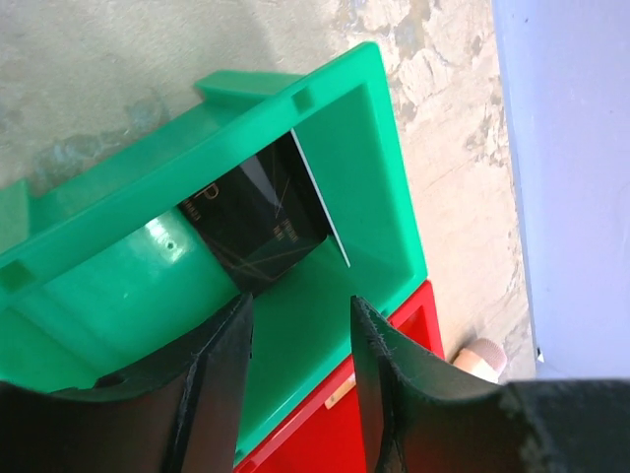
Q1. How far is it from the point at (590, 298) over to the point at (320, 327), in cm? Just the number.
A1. 47.1

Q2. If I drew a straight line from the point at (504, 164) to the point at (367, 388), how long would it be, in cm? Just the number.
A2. 33.4

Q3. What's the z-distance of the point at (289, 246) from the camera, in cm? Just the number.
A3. 20.1

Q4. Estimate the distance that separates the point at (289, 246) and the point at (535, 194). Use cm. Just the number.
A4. 34.7

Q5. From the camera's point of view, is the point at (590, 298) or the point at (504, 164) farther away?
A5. point at (590, 298)

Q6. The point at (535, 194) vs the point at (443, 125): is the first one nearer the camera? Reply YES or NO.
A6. NO.

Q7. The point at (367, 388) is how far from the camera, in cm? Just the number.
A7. 9.5

